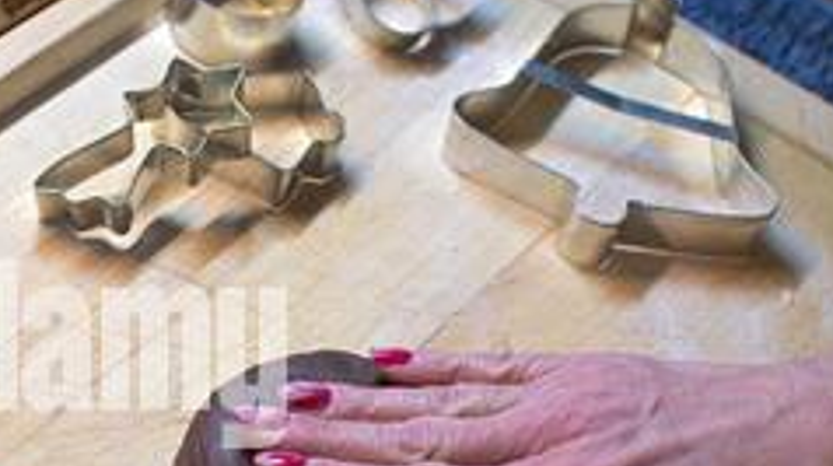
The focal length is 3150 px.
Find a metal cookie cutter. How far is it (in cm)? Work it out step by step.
Position in the image: (572, 85)
Endpoints: (470, 92), (778, 204)
Span in the image = sqrt((778 - 470)^2 + (204 - 92)^2) = 328 px
True span: about 10.2 cm
Distance = focal length * true span / span in the image = 3150 * 10.2 / 328 = 98.0 cm
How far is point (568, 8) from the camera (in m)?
1.038
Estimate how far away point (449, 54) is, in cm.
102.3
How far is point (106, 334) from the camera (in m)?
0.929
